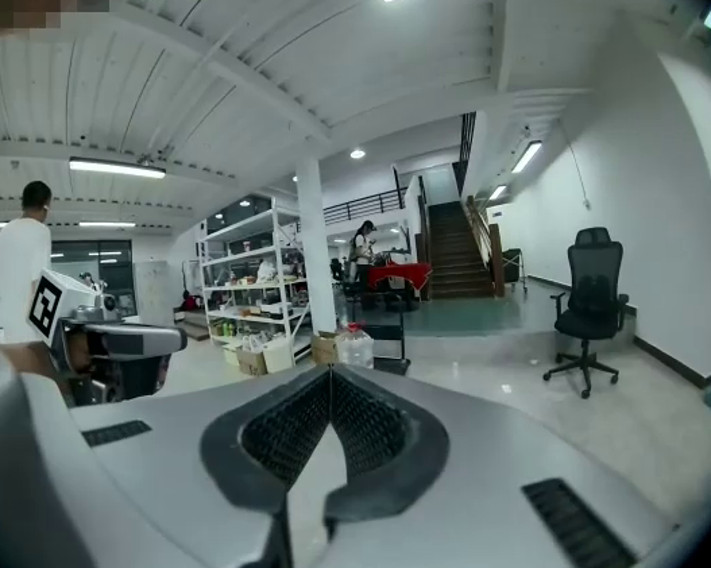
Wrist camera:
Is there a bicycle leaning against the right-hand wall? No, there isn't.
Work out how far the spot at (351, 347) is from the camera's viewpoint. 1.49 metres.
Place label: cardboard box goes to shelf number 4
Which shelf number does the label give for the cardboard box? Shelf 4
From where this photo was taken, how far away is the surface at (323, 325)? 2.55 metres.
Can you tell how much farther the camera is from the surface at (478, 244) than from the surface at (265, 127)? 2.70 metres.
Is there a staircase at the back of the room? Yes, there is.
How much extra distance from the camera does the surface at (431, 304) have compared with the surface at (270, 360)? 1.60 metres.
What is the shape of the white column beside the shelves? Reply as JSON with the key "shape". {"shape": "tall and upright, like a post"}
